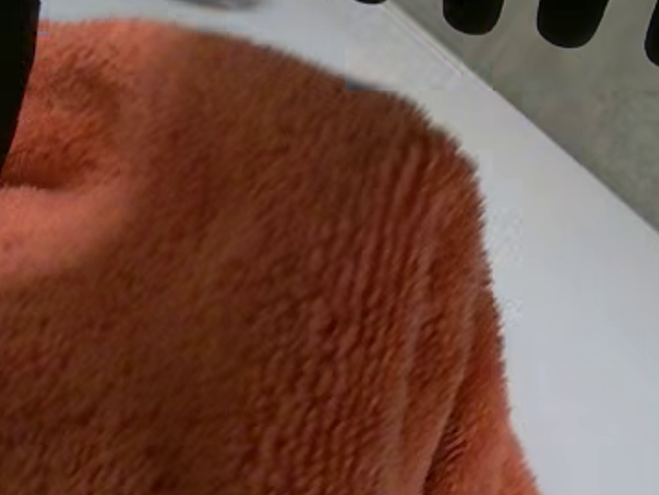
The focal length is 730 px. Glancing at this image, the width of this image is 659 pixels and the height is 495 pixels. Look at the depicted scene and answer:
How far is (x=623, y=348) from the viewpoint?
1.396 feet

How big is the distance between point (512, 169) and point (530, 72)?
17.0 centimetres

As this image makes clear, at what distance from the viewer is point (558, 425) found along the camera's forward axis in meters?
0.331

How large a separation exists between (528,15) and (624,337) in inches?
14.06

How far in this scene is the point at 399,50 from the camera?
633 millimetres

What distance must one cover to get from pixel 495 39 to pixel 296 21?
0.774 ft

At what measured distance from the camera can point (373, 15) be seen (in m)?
0.676

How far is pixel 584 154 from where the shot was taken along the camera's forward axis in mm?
670

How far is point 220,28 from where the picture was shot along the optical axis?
46.8cm

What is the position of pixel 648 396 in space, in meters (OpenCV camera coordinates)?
(0.178, 0.083, 0.398)

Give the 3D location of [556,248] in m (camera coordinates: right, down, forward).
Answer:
(0.152, 0.001, 0.486)

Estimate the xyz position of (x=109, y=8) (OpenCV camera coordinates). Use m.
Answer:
(-0.122, -0.133, 0.413)

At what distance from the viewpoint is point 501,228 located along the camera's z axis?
1.521 feet

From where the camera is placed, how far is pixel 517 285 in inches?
16.34

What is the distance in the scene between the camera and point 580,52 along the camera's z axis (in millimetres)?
655
